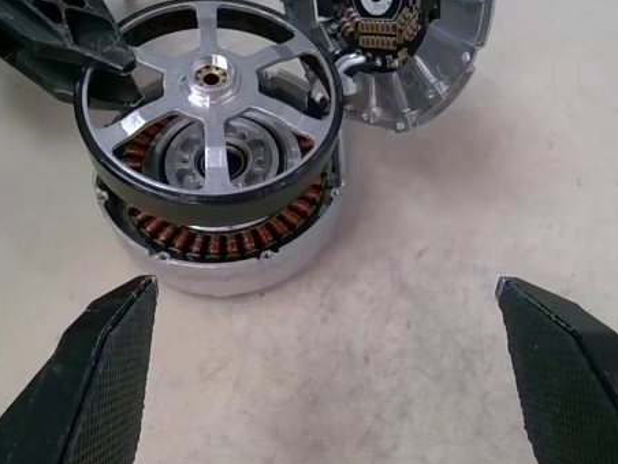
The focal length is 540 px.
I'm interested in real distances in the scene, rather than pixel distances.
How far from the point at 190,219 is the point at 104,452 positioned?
0.294 feet

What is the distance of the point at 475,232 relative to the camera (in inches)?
8.14

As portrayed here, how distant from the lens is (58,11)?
0.491 feet

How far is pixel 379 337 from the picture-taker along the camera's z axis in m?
0.186

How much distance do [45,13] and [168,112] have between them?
46 millimetres

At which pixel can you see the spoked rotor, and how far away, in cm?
(205, 101), 15.8 cm

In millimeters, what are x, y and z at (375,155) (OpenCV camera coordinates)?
(27, -31, 223)

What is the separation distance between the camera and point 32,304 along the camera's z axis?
18.9 cm

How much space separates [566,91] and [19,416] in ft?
0.822

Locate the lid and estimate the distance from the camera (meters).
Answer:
[384, 3], 0.158 meters

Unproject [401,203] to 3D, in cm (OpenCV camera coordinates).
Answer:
(3.5, -1.1, 21.2)

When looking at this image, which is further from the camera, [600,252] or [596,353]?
[600,252]

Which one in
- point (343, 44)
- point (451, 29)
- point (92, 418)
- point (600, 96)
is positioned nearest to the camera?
point (92, 418)

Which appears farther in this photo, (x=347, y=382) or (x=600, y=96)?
(x=600, y=96)

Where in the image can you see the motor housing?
(215, 216)

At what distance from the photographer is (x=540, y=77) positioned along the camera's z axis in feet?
0.821

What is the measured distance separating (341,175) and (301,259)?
30 millimetres

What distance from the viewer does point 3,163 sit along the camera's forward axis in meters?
0.219

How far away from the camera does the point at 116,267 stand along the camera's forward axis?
0.645 feet

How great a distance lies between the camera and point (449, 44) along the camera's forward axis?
144 mm
